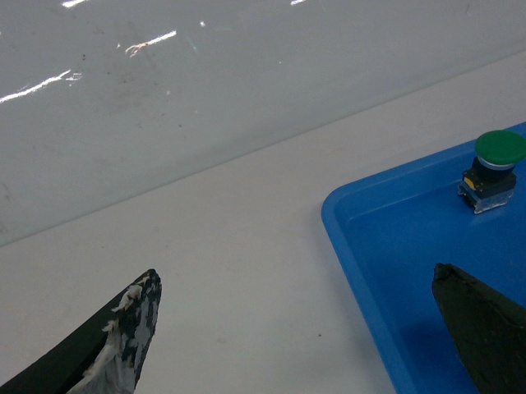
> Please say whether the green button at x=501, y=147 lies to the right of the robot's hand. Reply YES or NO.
YES
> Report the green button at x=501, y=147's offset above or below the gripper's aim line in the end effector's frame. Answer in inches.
down: 1
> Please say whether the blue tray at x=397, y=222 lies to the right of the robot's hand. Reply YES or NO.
YES
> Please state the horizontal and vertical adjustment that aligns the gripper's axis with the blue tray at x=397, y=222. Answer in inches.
right: 5, then down: 5
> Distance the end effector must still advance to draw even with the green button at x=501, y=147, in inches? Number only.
7
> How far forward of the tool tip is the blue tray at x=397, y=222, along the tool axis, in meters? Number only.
0.21
